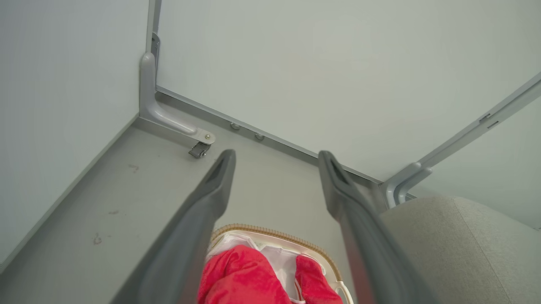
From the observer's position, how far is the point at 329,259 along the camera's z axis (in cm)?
43.3

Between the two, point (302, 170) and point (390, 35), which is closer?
point (390, 35)

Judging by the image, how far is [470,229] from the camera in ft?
1.42

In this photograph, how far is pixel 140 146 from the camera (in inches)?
22.43

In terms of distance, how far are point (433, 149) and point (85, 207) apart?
1.02 meters

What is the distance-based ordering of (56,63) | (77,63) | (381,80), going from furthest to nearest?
(381,80), (77,63), (56,63)

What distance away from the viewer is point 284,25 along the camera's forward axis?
1.609 ft

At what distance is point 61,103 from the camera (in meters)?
0.28

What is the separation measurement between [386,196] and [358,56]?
58.0 centimetres

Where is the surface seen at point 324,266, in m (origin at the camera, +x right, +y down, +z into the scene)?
(0.114, 0.261, 0.435)

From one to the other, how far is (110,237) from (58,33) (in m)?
0.38

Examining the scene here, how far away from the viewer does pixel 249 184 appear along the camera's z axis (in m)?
0.65

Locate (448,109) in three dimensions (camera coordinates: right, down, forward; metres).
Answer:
(0.535, -0.106, 0.605)

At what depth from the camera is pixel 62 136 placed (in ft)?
0.99

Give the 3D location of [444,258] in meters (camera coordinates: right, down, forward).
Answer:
(0.376, 0.248, 0.429)

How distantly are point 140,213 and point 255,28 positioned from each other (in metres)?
0.52

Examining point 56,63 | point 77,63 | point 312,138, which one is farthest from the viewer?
point 312,138

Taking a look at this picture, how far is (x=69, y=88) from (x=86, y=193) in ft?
0.91

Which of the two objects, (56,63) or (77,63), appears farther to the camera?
(77,63)

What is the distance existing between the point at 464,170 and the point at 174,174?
40.86 inches

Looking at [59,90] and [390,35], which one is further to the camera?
[390,35]

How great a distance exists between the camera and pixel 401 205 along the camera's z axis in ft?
1.95

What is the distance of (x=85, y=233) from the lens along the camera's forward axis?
39.7 centimetres
